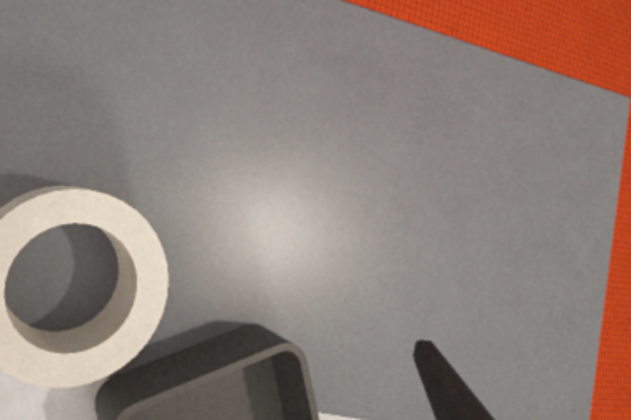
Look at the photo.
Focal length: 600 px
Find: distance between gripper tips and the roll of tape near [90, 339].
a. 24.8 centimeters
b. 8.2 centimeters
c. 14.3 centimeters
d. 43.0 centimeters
a
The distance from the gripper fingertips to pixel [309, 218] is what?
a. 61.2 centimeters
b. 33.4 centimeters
b
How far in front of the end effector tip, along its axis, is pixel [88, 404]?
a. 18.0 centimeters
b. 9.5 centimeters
a
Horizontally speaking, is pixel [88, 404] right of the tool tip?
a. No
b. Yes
a
